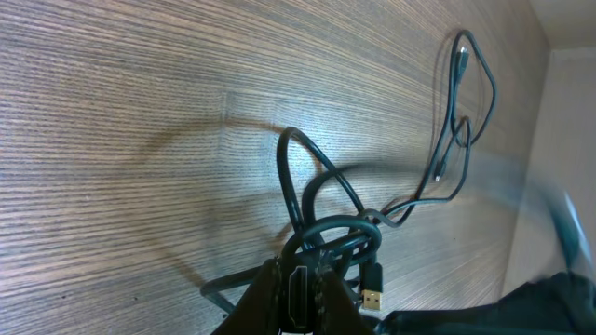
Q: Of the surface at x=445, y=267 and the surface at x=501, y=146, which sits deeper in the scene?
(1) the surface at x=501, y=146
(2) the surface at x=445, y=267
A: 1
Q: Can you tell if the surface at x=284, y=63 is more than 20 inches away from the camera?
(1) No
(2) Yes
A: 1
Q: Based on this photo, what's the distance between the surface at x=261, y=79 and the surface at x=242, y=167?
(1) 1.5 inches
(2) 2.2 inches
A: 2
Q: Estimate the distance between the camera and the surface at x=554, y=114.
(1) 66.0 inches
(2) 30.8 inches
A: 2
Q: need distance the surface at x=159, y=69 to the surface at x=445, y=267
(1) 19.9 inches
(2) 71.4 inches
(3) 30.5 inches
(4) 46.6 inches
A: 1
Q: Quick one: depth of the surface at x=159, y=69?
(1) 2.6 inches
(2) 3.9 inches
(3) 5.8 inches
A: 3
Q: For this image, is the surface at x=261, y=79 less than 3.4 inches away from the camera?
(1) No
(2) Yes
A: 1
